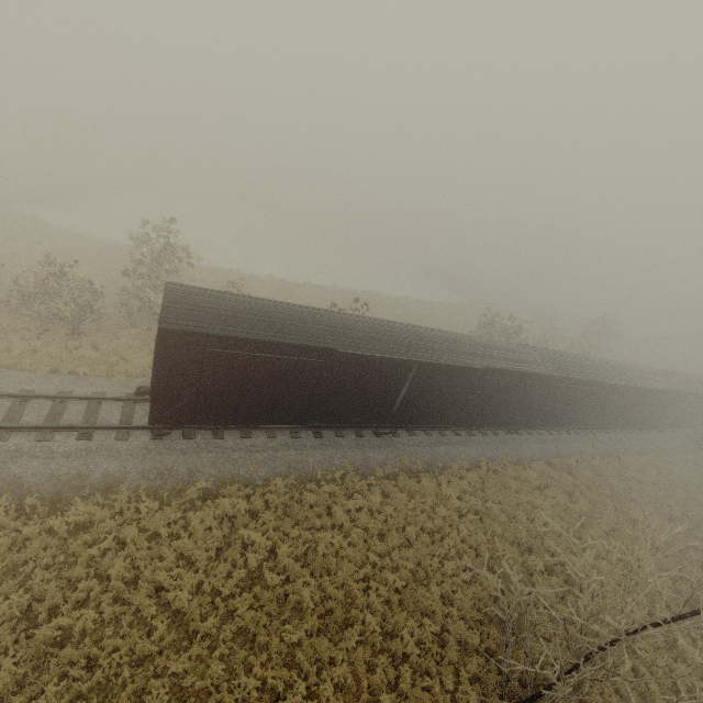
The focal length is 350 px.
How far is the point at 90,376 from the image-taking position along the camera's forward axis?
14.5 m

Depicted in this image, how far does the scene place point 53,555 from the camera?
9133 millimetres

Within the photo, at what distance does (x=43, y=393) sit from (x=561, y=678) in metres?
16.8

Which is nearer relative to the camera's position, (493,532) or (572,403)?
(493,532)

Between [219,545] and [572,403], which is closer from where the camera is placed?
[219,545]

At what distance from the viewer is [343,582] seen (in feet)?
36.1

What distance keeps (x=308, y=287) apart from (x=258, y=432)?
21893 mm

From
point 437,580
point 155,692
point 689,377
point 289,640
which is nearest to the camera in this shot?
point 155,692

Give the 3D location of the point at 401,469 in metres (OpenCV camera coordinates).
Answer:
(2.26, 5.34, 15.90)

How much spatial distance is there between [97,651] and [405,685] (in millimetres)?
7312

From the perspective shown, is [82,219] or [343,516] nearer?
[343,516]

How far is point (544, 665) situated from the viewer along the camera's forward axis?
35.8 feet

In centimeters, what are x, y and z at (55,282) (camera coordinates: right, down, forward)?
(-1253, -291, 1488)

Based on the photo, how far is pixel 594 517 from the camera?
17469 mm

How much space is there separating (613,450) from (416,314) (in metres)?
20.8

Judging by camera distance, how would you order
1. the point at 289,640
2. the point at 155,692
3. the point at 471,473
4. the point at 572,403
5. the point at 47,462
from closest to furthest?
the point at 155,692 → the point at 289,640 → the point at 47,462 → the point at 471,473 → the point at 572,403

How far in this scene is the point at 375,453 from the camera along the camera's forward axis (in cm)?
1597

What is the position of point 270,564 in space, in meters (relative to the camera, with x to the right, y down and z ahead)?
(-2.43, 6.40, 10.58)

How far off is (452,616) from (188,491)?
9.35 metres
